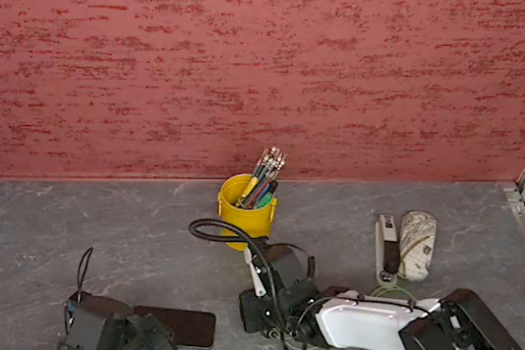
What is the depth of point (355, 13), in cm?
97.4
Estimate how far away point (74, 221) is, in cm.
117.8
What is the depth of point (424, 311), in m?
0.606
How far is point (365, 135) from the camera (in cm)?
117.4
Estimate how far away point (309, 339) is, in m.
0.782
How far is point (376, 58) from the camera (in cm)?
103.8
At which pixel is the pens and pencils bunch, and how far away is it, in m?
(260, 190), 1.051 m
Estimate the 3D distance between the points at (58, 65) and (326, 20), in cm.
47.3
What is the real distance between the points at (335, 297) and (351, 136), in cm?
52.5
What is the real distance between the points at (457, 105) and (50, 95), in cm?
76.8
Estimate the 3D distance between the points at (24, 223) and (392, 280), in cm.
71.8
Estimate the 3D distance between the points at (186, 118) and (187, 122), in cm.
0.8
